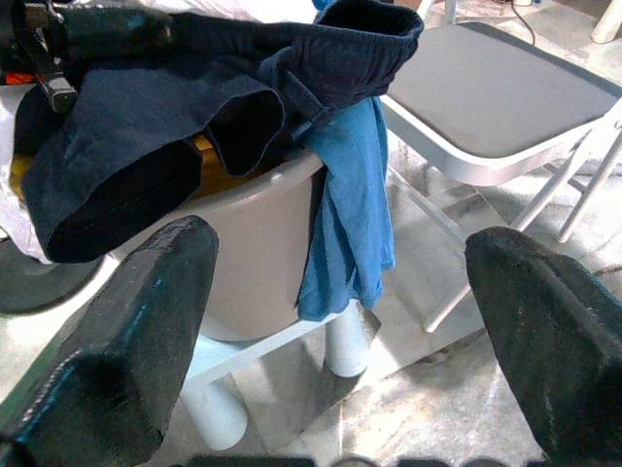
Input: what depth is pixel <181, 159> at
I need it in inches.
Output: 8.8 inches.
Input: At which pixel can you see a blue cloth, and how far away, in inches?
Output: <354, 204>, 13.0 inches
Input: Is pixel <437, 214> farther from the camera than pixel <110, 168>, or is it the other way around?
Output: Pixel <437, 214>.
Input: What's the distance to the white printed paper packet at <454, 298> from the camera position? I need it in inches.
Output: Not visible.
